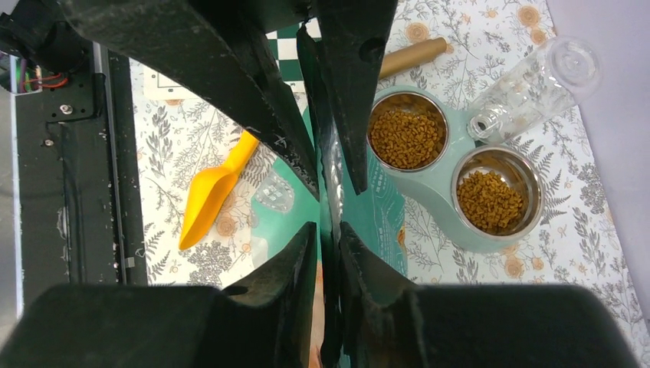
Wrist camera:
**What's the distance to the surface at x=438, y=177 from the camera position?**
453 millimeters

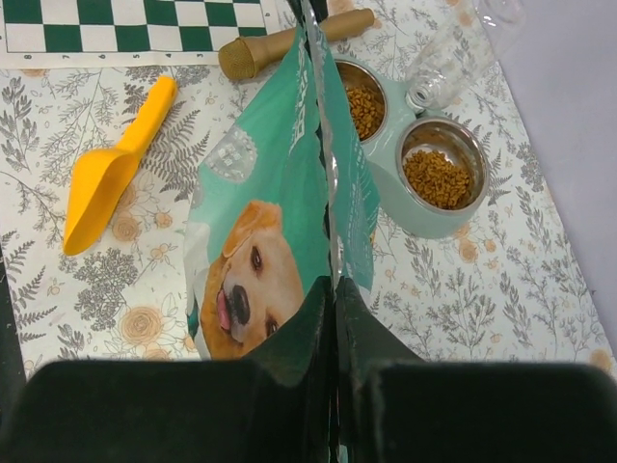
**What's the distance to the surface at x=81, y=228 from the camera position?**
412 millimeters

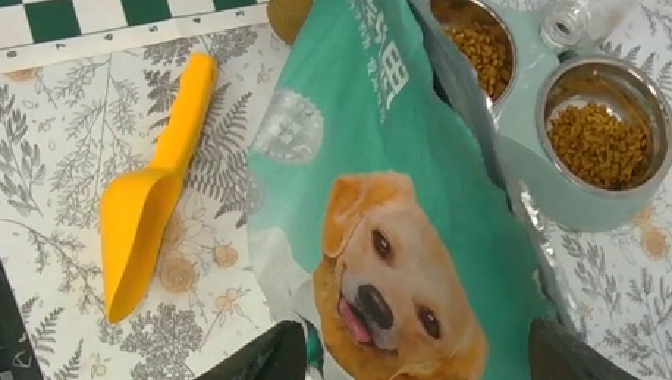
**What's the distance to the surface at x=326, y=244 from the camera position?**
302 millimeters

